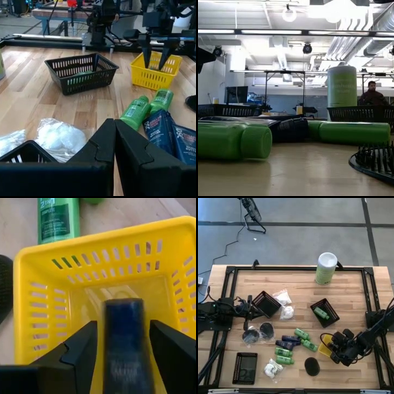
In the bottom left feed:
Wrist image vertical direction from the gripper's centerline for the yellow basket at <119, 280>:
up
gripper tip distance to the dark navy tube at <123, 345>:
12 mm
Up/down to aim the fingers at the green bottle at <57, 219> (camera frame):
up
the green bottle at <57, 219> forward offset from the jaw tips along the tool axis:
68 mm
the yellow basket at <119, 280> forward separation from the jaw tips along the tool axis:
50 mm
